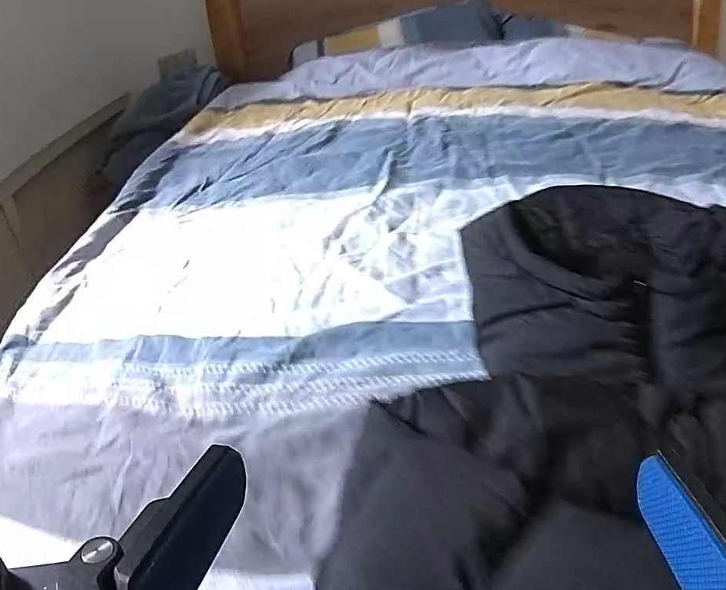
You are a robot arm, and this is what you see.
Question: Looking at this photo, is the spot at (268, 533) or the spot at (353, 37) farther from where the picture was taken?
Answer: the spot at (353, 37)

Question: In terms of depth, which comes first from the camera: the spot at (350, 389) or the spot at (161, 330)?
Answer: the spot at (350, 389)

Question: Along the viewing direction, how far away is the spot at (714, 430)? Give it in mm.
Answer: approximately 276mm

